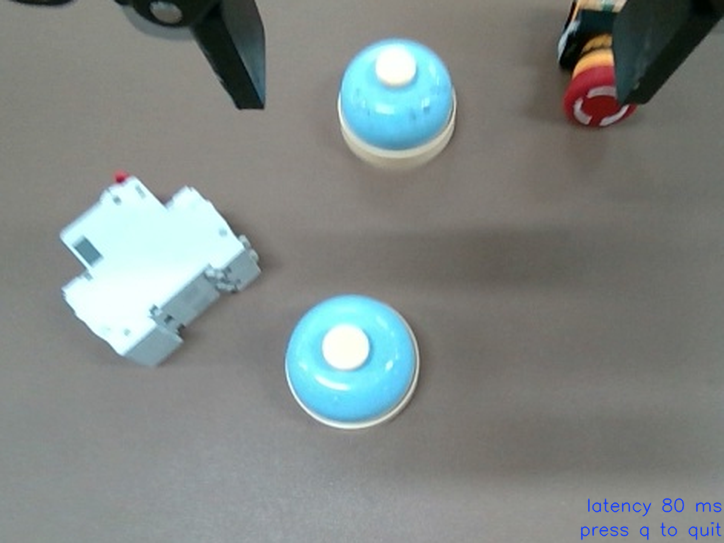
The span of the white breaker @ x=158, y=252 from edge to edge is 0.078 m.
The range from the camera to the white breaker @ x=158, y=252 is 0.271 m.
